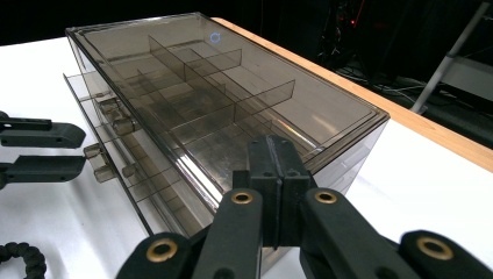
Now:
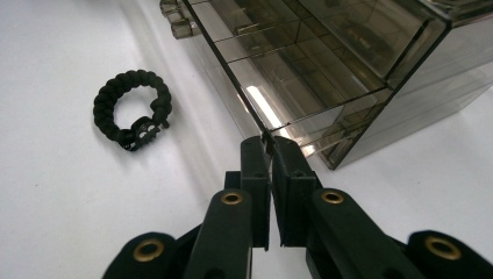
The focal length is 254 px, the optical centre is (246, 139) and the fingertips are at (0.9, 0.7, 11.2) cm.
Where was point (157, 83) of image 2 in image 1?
[28, 255]
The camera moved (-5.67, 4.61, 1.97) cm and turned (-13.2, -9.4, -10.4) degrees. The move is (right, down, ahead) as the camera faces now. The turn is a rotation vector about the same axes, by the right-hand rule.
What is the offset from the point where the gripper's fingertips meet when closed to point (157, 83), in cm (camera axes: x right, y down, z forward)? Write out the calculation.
Same point in image 1: (28, 255)
Lens distortion: small
Corrected for the turn = (28, 255) rotated by (13.2, 9.4, 10.4) degrees = (92, 151)
Shift in y = 151 - 83 = 68 px
Pixels from centre = 151 - 139 = 12 px
Depth = (focal length × move down - pixels from centre × move ahead) / shift = (254 × 4.61 - 12 × 1.97) / 68 = (1170.94 - 23.64) / 68 = 1147.3 / 68 = 16.9 cm
Right of the camera = (x - centre x) × depth / focal length = (157 - 246) × 16.9 / 254 = -5.9 cm
Down from the camera = (y - centre y) × depth / focal length = (83 - 139) × 16.9 / 254 = -3.7 cm
Offset = (right, down, depth) - fingertips = (-5.9, -3.7, 16.9) - (0.9, 0.7, 11.2) = (-6.8, -4.4, 5.7) cm
Between the fingers? no
